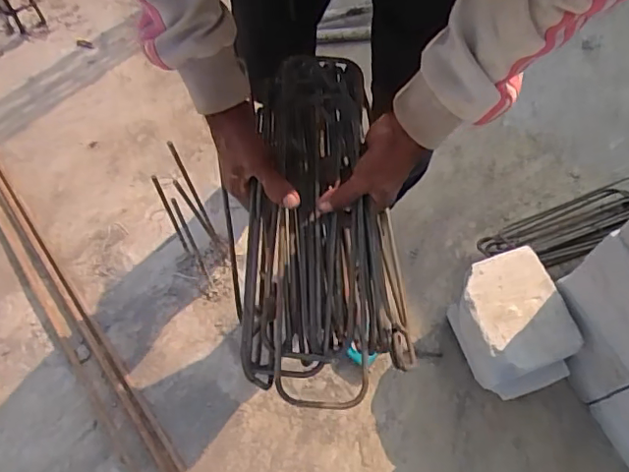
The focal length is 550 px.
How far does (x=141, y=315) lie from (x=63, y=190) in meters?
0.398

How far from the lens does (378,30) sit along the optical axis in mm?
766

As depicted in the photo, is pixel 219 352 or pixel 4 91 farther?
pixel 4 91

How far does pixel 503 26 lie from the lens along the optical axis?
464 millimetres

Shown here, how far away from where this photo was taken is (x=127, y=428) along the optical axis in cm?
106.9

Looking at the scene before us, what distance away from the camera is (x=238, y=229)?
51.26 inches

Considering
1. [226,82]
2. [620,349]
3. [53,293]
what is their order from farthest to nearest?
1. [53,293]
2. [620,349]
3. [226,82]

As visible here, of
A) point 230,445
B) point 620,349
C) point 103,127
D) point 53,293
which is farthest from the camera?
point 103,127

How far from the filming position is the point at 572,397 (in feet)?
3.502

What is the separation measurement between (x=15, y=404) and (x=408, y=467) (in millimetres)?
791

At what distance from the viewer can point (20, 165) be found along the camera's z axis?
1375 millimetres

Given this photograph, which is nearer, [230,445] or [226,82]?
[226,82]

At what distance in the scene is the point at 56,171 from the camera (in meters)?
1.361

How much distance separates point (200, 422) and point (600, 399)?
0.753 meters

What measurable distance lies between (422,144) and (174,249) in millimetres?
814

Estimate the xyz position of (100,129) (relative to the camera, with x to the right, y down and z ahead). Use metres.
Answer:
(-0.558, -0.278, 1.426)

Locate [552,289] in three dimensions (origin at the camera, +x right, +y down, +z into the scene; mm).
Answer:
(418, 94, 959)

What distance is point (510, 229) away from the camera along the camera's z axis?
1.225m

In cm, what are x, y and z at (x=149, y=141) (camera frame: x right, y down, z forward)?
(-42.7, -24.6, 141.7)

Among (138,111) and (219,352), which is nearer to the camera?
(219,352)

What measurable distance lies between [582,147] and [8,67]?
1561 mm

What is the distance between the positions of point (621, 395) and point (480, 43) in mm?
725

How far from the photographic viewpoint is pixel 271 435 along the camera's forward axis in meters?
1.056
